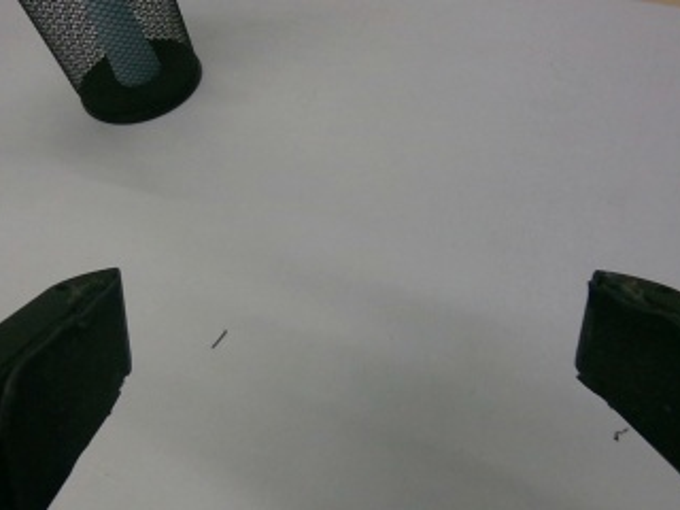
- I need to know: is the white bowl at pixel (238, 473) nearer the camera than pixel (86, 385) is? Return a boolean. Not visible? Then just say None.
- None
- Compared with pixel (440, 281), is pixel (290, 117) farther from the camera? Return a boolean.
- True
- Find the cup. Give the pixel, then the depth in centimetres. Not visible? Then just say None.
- (124, 56), 25.4 centimetres
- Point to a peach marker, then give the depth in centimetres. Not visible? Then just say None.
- None
